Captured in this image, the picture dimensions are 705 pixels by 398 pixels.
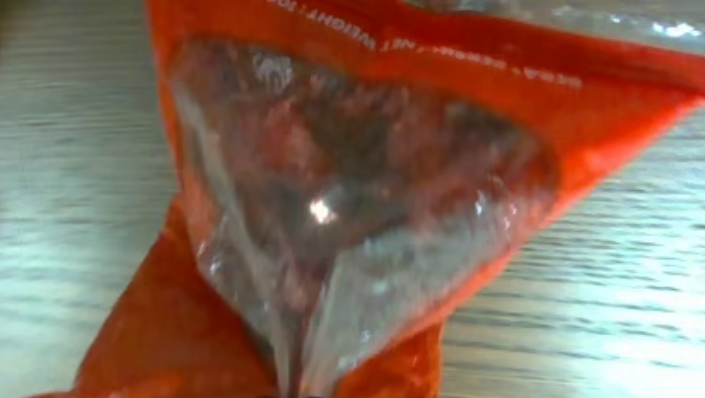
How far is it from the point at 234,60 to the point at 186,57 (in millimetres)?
11

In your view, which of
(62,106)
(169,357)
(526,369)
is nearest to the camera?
(169,357)

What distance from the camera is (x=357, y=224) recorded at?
0.393 ft

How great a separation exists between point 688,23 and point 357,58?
0.238 feet

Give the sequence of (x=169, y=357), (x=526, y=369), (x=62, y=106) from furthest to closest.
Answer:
(x=526, y=369), (x=62, y=106), (x=169, y=357)

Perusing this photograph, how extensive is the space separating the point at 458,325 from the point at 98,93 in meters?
0.127

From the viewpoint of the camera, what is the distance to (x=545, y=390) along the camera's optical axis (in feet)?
0.604

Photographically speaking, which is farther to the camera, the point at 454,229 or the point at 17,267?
the point at 17,267

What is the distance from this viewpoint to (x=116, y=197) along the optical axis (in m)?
0.166

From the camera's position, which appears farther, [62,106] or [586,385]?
[586,385]

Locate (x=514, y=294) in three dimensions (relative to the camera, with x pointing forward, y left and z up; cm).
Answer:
(16.7, -4.7, -2.8)

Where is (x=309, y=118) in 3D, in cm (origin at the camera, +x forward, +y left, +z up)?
(11.9, 0.9, 1.7)

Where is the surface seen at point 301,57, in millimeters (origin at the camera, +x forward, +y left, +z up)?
(116, 11, 30)

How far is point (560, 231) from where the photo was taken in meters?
0.156

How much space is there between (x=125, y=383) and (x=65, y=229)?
8.3 centimetres

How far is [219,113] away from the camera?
0.118 metres

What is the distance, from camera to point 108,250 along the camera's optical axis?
0.579ft

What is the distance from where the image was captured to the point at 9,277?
0.616 ft

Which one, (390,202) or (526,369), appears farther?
(526,369)

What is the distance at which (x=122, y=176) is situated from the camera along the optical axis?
162 millimetres

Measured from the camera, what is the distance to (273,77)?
0.385ft

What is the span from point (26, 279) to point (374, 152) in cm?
14.5

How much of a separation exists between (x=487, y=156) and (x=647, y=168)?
2.01 inches
